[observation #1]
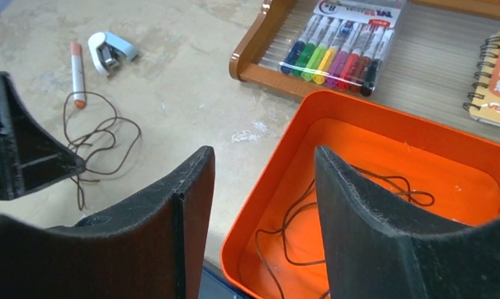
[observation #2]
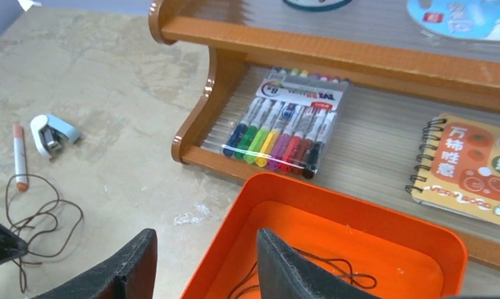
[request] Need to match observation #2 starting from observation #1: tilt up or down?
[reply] up
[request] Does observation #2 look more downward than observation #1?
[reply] no
